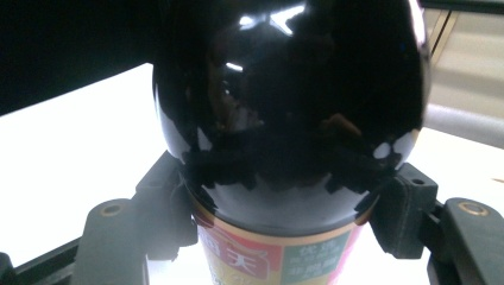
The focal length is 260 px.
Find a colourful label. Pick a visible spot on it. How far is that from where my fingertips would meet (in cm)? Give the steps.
Where the fingertips would meet: pixel (272, 157), depth ~ 11.2 cm
Colourful label: pixel (279, 254), depth ~ 6.8 cm
Forward = object depth - fingertip depth = 6.8 - 11.2 = -4.4 cm
Right of the fingertips ~ -0.1 cm
Down from the fingertips ~ 2.3 cm
Distance = sqrt(forward**2 + right**2 + down**2) = sqrt((-4.4)**2 + (-0.1)**2 + 2.3**2) = 5.0 cm
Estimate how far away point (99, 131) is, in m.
0.311
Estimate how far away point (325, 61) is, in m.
0.046
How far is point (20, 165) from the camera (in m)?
0.261
